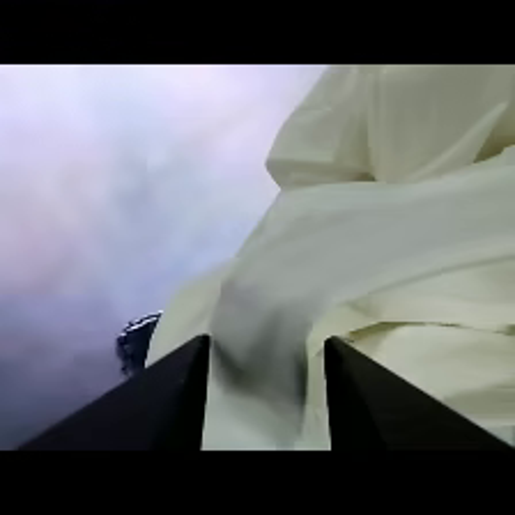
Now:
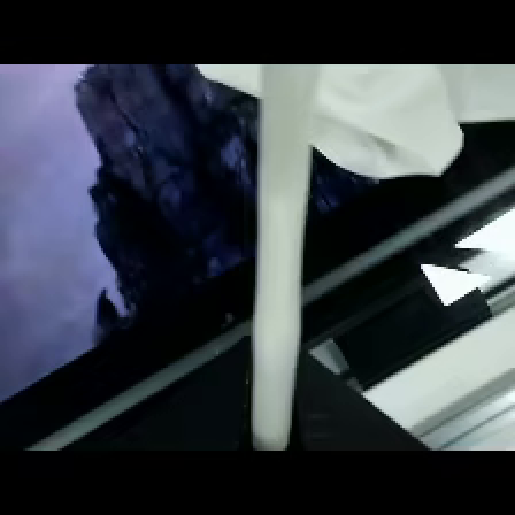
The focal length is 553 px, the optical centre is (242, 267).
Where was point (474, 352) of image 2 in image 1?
out of view
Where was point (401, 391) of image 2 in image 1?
out of view
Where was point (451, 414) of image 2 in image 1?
out of view
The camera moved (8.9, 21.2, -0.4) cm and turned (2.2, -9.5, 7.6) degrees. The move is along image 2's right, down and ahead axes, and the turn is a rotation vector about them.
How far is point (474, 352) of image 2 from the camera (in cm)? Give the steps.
Match in image 1: out of view, so can't triangulate
Depth ~ 37.6 cm
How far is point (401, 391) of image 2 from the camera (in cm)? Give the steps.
Match in image 1: out of view, so can't triangulate
Depth ~ 37.7 cm
